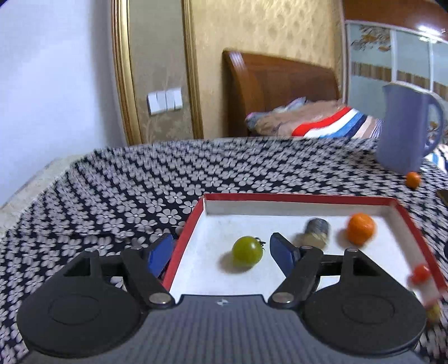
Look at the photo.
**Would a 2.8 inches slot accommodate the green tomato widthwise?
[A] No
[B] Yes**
B

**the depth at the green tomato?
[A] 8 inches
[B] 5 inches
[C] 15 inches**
A

